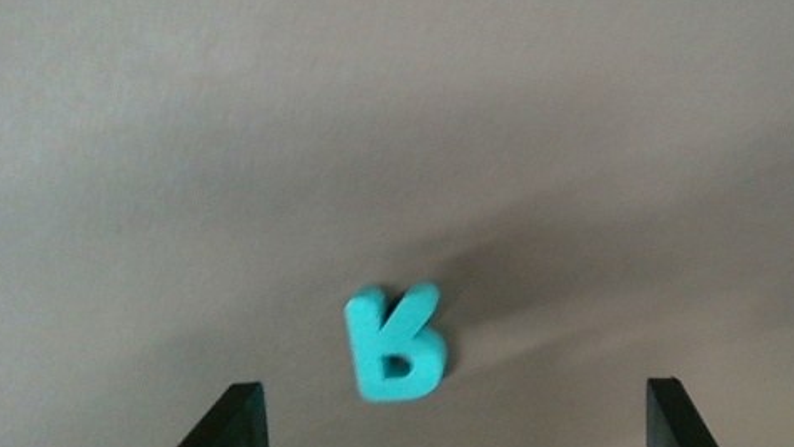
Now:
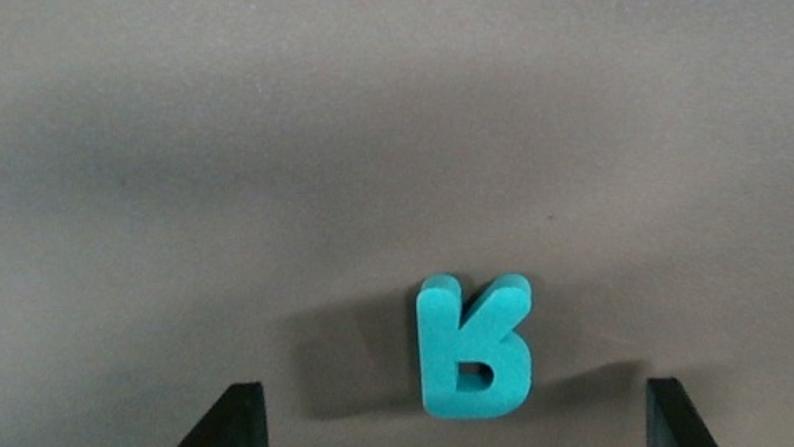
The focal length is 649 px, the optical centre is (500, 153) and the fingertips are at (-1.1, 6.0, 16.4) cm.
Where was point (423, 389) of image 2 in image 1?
[358, 380]
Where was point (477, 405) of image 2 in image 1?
[401, 390]
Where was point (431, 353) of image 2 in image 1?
[359, 351]
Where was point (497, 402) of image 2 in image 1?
[417, 386]
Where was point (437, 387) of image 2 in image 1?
[367, 378]
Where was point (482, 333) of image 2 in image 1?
[397, 333]
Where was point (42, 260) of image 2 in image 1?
[58, 297]
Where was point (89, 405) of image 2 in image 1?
[99, 407]
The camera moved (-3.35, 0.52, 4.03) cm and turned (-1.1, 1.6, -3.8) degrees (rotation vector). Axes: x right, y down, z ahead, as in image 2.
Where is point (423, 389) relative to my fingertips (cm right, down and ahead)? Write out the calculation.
Match in image 1: (358, 380)
Lens distortion: small
Corrected for the turn = (358, 380) rotated by (1.1, -1.6, 3.8) degrees = (325, 357)
Parallax in x = 325 - 423 = -98 px
Pixels from centre = 325 - 500 = -175 px
Depth = (focal length * move right - pixels from centre * move ahead) / parallax = (649 * (-3.35) - (-175) * 4.03) / (-98) = (-2174.15 - (-705.25)) / (-98) = -1468.9 / (-98) = 15.0 cm
Right of the camera = (x - centre x) * depth / focal length = (423 - 500) * 15.0 / 649 = -1.8 cm
Down from the camera = (y - centre y) * depth / focal length = (389 - 153) * 15.0 / 649 = 5.5 cm
From the fingertips = (right, down, depth) - fingertips = (-1.8, 5.5, 15.0) - (-1.1, 6.0, 16.4) = (-0.7, -0.5, -1.4) cm
Between the fingers? yes
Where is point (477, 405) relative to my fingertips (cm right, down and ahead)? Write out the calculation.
Match in image 1: (401, 390)
Lens distortion: small
Corrected for the turn = (401, 390) rotated by (1.1, -1.6, 3.8) degrees = (368, 369)
Parallax in x = 368 - 477 = -109 px
Pixels from centre = 368 - 500 = -132 px
Depth = (focal length * move right - pixels from centre * move ahead) / parallax = (649 * (-3.35) - (-132) * 4.03) / (-109) = (-2174.15 - (-531.96)) / (-109) = -1642.19 / (-109) = 15.1 cm
Right of the camera = (x - centre x) * depth / focal length = (477 - 500) * 15.1 / 649 = -0.5 cm
Down from the camera = (y - centre y) * depth / focal length = (405 - 153) * 15.1 / 649 = 5.9 cm
From the fingertips = (right, down, depth) - fingertips = (-0.5, 5.9, 15.1) - (-1.1, 6.0, 16.4) = (0.6, -0.1, -1.3) cm
Between the fingers? yes
